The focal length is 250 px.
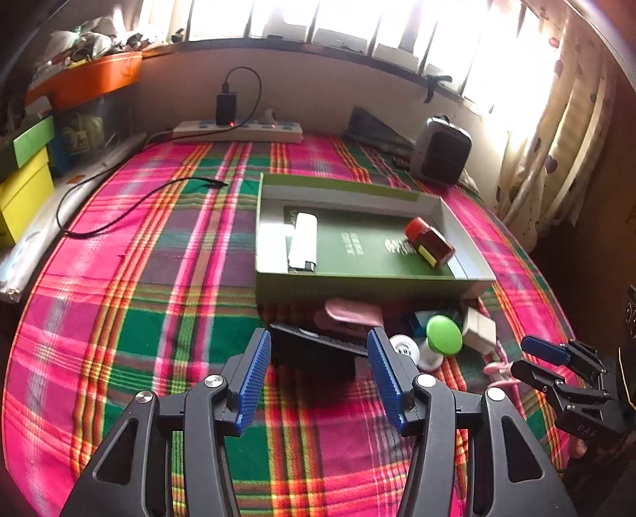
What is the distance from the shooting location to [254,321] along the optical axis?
17.1 cm

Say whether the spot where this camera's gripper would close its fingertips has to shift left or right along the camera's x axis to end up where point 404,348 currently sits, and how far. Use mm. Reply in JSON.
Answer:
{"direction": "right", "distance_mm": 62}

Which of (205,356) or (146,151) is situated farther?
(146,151)

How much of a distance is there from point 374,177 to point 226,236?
0.27 m

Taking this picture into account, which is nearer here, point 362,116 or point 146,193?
point 146,193

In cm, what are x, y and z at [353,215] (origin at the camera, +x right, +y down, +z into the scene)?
(4.2, -6.5, 28.2)

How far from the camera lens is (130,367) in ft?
0.40

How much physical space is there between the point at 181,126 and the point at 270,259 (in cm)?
39.4

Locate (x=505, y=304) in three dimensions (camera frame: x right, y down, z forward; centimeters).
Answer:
(23.9, 4.3, 24.1)

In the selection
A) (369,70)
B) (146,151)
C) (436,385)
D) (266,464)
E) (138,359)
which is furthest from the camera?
(369,70)

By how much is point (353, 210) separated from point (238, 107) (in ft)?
1.29

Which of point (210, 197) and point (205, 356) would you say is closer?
point (205, 356)

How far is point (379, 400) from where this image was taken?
147 mm

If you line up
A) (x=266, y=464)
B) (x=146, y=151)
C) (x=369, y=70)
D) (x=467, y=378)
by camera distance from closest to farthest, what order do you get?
(x=266, y=464) < (x=467, y=378) < (x=146, y=151) < (x=369, y=70)

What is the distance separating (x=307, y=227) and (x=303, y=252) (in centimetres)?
3.7

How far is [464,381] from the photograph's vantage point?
0.540 feet

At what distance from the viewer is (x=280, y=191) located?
26.8cm

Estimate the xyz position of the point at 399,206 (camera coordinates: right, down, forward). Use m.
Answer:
(0.108, -0.085, 0.304)

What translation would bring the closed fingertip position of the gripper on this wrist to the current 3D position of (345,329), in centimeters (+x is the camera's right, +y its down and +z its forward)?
(2.1, 0.8, 4.1)

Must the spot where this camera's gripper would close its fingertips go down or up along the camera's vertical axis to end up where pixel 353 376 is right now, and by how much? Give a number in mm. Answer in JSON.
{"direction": "down", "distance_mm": 30}

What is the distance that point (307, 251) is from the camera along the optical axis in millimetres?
212

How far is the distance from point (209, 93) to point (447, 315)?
0.60 metres

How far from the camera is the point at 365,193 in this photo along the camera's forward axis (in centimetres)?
28.6

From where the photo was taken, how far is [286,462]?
110 mm

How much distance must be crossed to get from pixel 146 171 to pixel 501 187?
2.621 feet

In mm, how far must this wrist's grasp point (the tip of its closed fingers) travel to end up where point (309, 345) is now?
14

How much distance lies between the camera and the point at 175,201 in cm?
24.5
